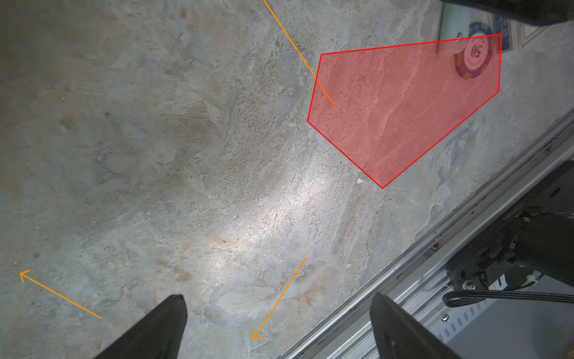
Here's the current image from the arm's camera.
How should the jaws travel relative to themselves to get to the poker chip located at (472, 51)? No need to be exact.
Right 17 cm, then up 11 cm, then forward 14 cm
